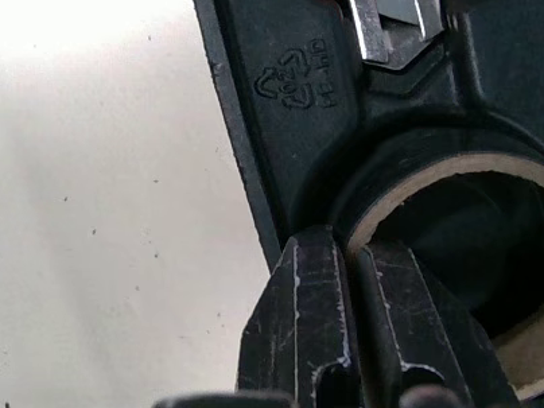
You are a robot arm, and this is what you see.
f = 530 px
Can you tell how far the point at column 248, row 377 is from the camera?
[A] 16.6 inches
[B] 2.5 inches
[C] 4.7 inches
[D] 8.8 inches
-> [B]
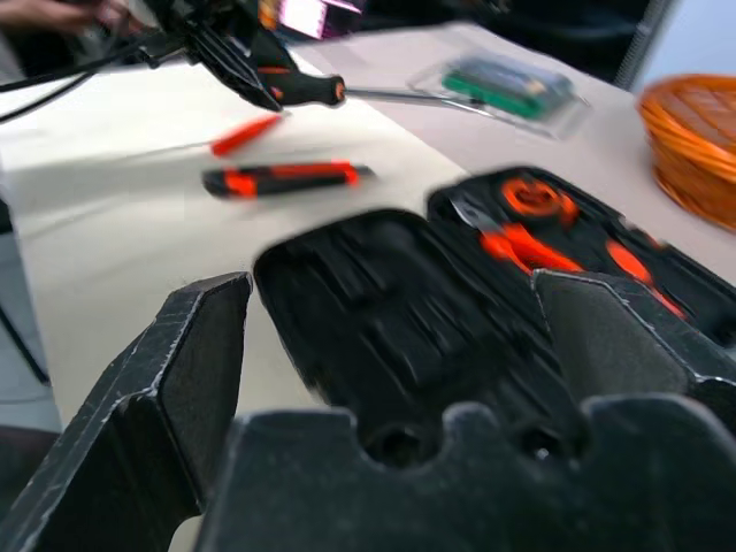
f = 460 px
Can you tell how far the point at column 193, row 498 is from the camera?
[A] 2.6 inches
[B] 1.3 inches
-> [A]
